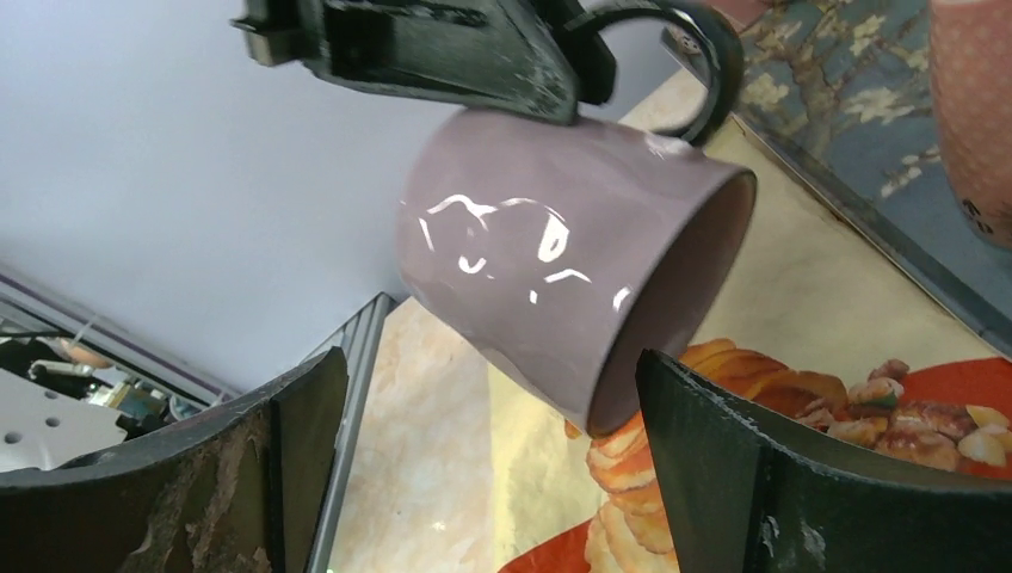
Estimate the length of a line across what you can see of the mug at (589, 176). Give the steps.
True size ≈ 8.8 cm
Edge pixels: (506, 113), (723, 278)
Apparent size = √((723 − 506)² + (278 − 113)²) = 273 px
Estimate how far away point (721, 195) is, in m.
0.146
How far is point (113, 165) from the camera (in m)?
0.514
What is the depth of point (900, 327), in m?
0.161
